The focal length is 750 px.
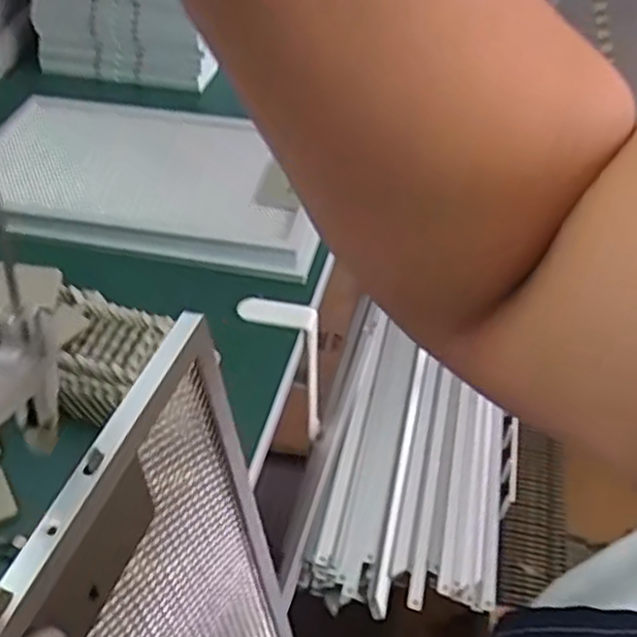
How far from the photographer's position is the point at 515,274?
0.258 meters

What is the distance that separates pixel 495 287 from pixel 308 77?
0.099 meters

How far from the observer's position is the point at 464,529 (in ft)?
2.006

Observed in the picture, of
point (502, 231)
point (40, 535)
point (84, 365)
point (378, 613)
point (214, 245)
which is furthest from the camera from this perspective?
point (214, 245)

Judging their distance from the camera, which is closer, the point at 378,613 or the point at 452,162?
the point at 452,162

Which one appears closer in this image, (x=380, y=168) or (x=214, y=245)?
(x=380, y=168)

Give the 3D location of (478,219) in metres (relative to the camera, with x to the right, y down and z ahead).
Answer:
(0.051, -0.032, 0.243)

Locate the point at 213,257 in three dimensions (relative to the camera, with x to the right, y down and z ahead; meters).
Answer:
(-0.089, -0.051, 0.633)

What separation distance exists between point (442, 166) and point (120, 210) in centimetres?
48.5

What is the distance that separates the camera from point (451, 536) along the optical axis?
1.995 ft

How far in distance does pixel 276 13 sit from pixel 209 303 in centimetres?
48.7

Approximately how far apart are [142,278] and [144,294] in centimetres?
2.1

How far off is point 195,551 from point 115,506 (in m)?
0.112

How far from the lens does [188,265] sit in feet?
2.109

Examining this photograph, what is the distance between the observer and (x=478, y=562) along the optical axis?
2.024 ft

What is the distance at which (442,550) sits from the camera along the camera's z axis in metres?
0.605

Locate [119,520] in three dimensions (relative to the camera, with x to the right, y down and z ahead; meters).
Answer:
(-0.071, 0.072, 0.262)

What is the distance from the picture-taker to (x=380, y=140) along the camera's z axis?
22.9 cm

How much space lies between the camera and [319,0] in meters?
0.199

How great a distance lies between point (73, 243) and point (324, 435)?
0.926 feet

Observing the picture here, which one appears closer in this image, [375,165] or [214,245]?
[375,165]

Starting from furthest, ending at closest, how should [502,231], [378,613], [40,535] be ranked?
[378,613] → [502,231] → [40,535]

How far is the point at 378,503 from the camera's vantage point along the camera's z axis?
2.062 feet
